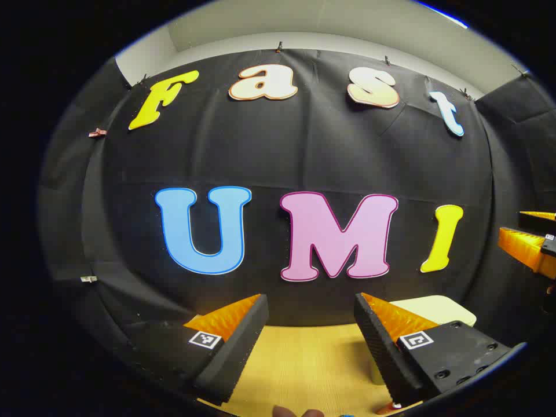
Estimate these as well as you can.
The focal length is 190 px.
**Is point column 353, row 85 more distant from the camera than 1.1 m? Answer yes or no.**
no

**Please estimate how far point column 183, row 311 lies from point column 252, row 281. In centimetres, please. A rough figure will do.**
Estimated: 42 cm.

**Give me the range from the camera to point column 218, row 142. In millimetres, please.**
That's 505 mm.

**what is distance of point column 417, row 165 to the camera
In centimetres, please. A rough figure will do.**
Maybe 46 cm.

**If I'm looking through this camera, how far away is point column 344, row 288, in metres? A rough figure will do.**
It's roughly 0.52 m from the lens.

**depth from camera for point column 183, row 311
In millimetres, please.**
604 mm.

